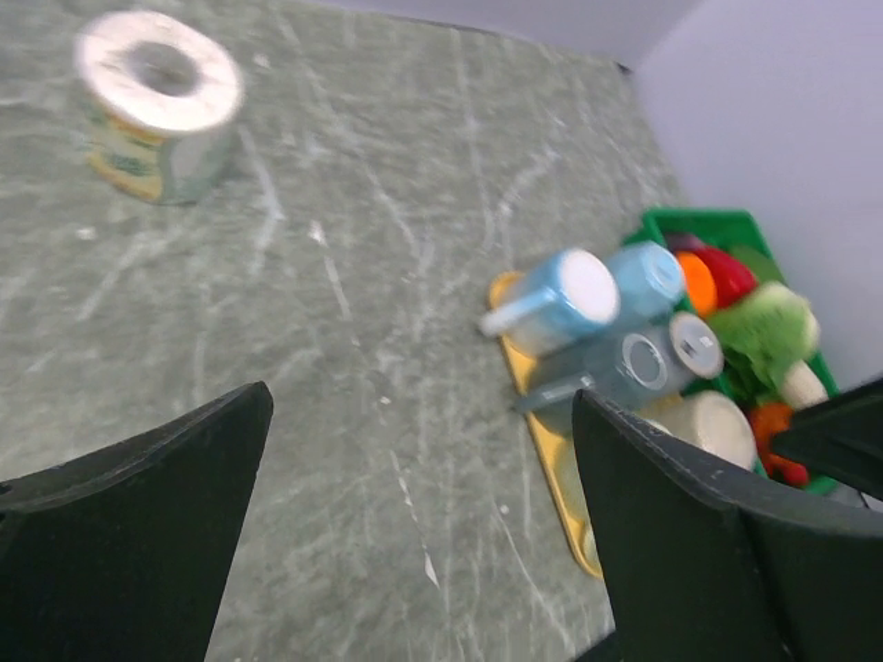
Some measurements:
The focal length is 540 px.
In 3D, how far are the fingertips from the mug at (562, 302)? (Unit: centimeters) A rough figure will do. Just the number.
Answer:
35
In 3D, how far are the fingertips from the yellow board at (549, 444)? (Unit: centimeters) A rough figure will do. Just the number.
Answer:
40
